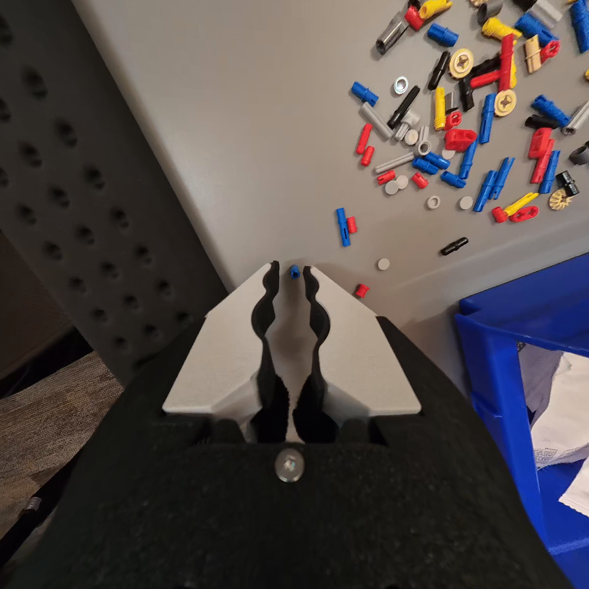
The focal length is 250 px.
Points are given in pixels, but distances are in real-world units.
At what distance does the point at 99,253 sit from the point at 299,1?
0.563ft

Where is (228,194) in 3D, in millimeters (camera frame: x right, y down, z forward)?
(-41, -62, 154)

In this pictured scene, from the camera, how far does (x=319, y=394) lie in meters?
0.07

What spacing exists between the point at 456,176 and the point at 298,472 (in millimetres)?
176

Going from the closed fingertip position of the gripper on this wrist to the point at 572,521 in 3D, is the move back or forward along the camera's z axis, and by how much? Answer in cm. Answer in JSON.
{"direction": "forward", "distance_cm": 3.1}

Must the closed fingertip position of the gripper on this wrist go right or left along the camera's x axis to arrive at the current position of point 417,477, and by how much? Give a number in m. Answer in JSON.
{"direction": "right", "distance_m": 0.025}

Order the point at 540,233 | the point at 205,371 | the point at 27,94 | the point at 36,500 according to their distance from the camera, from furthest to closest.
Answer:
the point at 36,500 > the point at 540,233 > the point at 27,94 > the point at 205,371

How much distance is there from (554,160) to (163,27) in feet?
0.77

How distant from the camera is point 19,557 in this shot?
1.41 m

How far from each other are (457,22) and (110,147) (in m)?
0.20

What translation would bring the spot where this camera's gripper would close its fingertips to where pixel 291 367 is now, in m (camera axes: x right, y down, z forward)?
(-0.002, 0.071, 0.038)

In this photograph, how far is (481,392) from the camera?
0.519ft

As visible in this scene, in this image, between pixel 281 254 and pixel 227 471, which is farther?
pixel 281 254

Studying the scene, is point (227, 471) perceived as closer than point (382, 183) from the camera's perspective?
Yes

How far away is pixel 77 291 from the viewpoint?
0.487ft

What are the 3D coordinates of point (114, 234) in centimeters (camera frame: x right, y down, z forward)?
(-10.0, -3.3, 13.8)

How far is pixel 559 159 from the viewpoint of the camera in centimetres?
15.3

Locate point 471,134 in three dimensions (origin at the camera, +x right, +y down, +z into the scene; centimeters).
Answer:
(10.1, -9.2, 14.2)

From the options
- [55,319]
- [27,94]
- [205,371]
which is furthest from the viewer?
[55,319]

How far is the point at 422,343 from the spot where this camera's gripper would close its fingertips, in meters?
0.12

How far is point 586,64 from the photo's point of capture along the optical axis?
13.9cm

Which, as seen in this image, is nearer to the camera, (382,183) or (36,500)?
(382,183)

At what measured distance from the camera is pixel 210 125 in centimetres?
14.3

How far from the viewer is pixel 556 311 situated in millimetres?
123

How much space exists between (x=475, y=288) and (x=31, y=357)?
347 mm

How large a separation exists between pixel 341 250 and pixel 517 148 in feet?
0.40

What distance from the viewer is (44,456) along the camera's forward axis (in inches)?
42.89
